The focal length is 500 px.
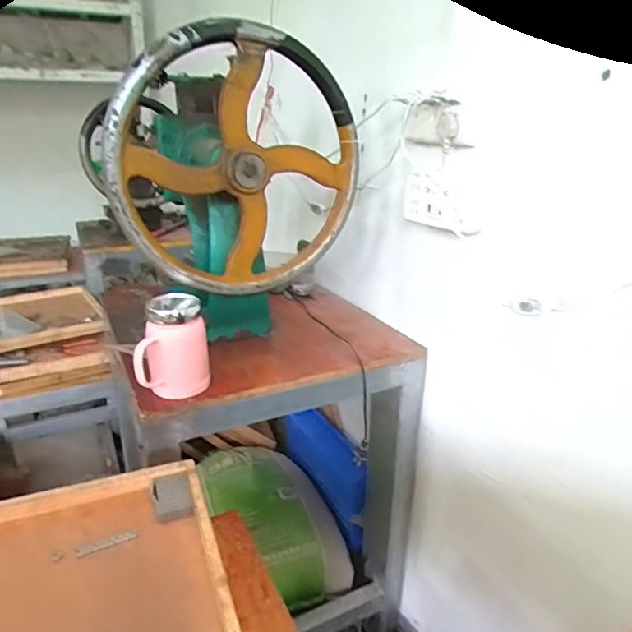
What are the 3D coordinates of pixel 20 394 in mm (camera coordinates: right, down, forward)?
(-693, 185, 1173)

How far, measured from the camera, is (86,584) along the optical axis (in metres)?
0.49

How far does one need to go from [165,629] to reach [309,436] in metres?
0.91

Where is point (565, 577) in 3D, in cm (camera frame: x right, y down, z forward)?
(33.5, 35.2, 67.3)

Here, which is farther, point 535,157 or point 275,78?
point 275,78

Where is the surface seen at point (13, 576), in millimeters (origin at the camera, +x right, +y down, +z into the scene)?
(-298, 257, 492)

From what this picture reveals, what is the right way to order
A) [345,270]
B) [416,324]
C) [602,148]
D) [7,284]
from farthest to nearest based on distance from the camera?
[7,284] → [345,270] → [416,324] → [602,148]

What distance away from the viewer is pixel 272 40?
2.330 ft

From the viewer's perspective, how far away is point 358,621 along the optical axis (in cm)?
111.7

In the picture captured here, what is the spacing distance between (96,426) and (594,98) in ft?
5.95

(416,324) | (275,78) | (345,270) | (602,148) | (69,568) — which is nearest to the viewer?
(69,568)

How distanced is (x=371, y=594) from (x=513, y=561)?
0.45 meters

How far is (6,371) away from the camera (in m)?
1.20

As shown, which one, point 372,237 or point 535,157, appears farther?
point 372,237

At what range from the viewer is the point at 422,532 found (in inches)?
40.98

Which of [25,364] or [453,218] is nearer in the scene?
[453,218]

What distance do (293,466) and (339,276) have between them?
1.718 feet

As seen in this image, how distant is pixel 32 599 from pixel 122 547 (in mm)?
88

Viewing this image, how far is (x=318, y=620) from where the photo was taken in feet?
3.52

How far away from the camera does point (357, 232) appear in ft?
3.51

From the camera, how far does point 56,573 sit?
0.50m

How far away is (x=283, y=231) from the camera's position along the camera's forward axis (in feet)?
4.97

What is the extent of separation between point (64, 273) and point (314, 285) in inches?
56.93
